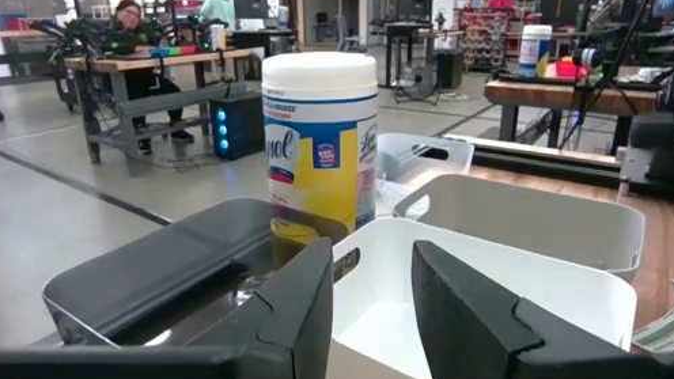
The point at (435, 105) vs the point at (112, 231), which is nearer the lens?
the point at (112, 231)
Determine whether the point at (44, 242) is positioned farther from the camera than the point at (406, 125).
nope
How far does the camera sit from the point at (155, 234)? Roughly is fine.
approx. 0.4 m
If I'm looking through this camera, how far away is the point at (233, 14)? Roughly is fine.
approx. 3.5 m
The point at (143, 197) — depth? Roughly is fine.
approx. 2.8 m
